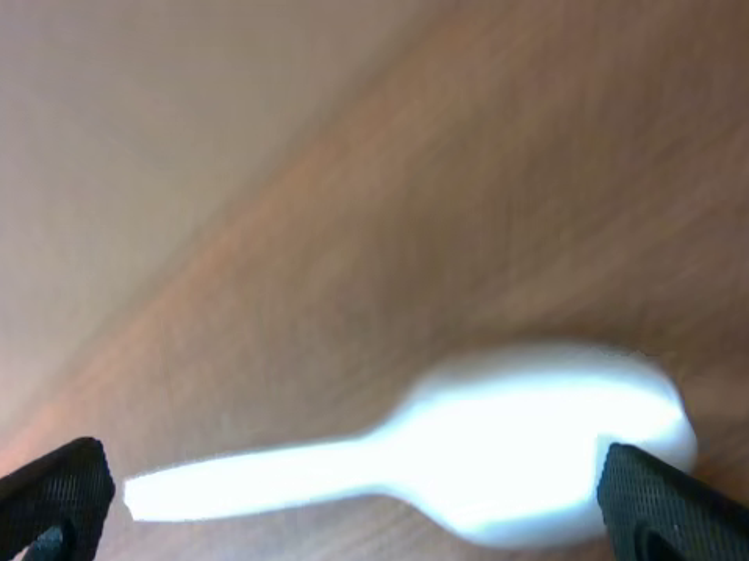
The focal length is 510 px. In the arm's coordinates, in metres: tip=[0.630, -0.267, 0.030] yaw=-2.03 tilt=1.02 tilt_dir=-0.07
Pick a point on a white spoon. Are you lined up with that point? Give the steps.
White spoon: at (487, 452)
Spot straight below the gripper: (438, 483)
Gap right in the picture ≈ 0.013 m
Gap up in the picture ≈ 0.007 m
Picture right, in the arm's axes = (cos(yaw), sin(yaw)) = (cos(-2.03), sin(-2.03)) = (-0.443, -0.896)
Picture up, in the arm's axes = (-sin(yaw), cos(yaw)) = (0.896, -0.443)
Move = gap right × picture right + gap up × picture up = 0.013 × (-0.443, -0.896) + 0.007 × (0.896, -0.443) = (0.001, -0.015) m
Goal = tip + move = (0.630, -0.267) + (0.001, -0.015) = (0.631, -0.282) m
Distance to move = √(0.001² + (-0.015)²) = 0.015 m
Lined up (within 0.02 m)? 0.015 < 0.02, so yes
